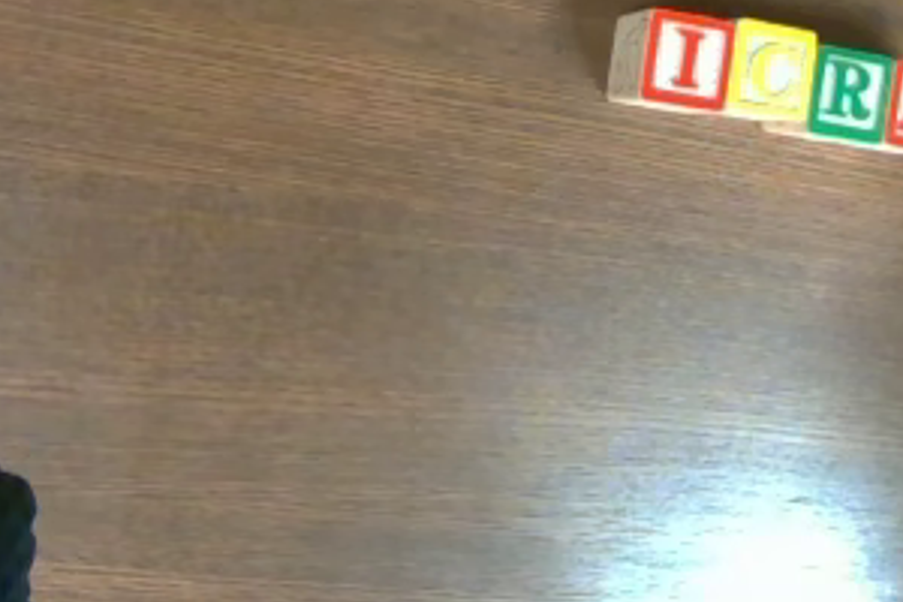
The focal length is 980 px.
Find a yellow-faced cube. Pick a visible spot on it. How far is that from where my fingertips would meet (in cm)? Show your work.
Where the fingertips would meet: at (503, 510), depth ~ 9.5 cm
Yellow-faced cube: at (769, 85), depth ~ 32.0 cm
Ahead = object depth - fingertip depth = 32.0 - 9.5 = 22.5 cm
Right of the fingertips ~ 8.5 cm
Down from the fingertips ~ -5.9 cm
Straight-line distance = sqrt(ahead**2 + right**2 + down**2) = sqrt(22.5**2 + 8.5**2 + (-5.9)**2) = 24.8 cm
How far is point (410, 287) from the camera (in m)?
0.323
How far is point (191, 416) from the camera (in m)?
0.307
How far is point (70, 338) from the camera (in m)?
0.296
